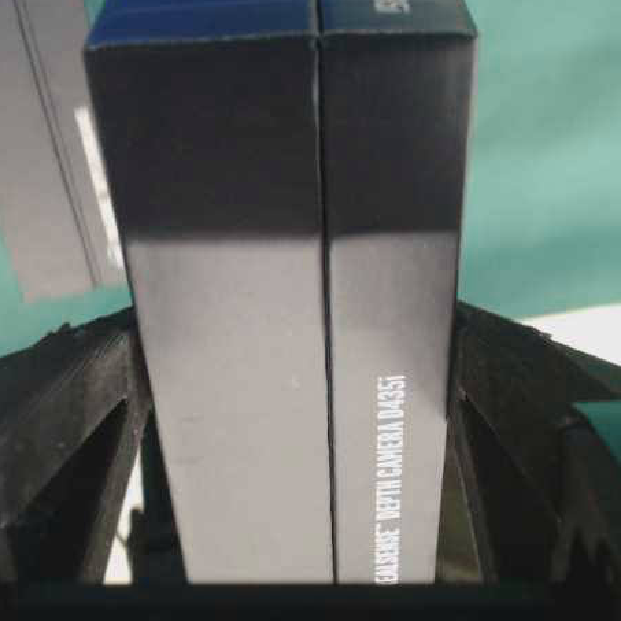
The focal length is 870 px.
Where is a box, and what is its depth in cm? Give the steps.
Position in the image: (289, 305)
Endpoints: (128, 273), (457, 273)
Span in pixels = 457 − 128 = 329 px
True span ≈ 5.3 cm
Depth = focal length × true span ÷ span in pixels = 870 × 5.3 ÷ 329 = 14.0 cm
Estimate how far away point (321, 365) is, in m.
0.151
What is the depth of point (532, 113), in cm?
48.3
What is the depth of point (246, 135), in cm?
12.5
